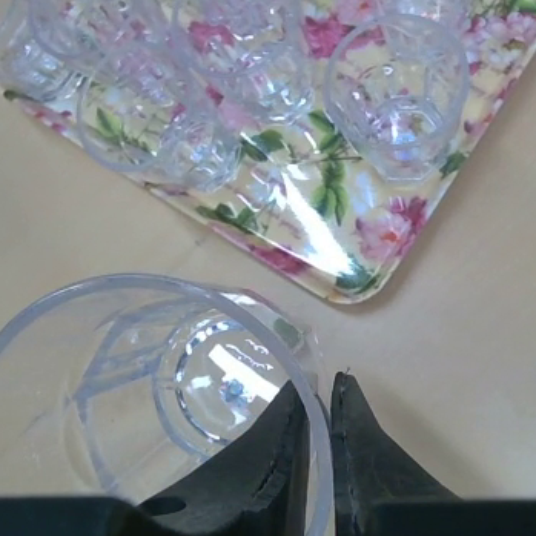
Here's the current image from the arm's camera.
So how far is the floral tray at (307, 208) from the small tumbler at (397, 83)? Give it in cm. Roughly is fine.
9 cm.

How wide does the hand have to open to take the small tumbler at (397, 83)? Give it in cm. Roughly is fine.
8 cm.

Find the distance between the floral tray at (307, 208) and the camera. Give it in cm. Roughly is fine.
34 cm.

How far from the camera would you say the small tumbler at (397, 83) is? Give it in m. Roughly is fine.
0.34 m.

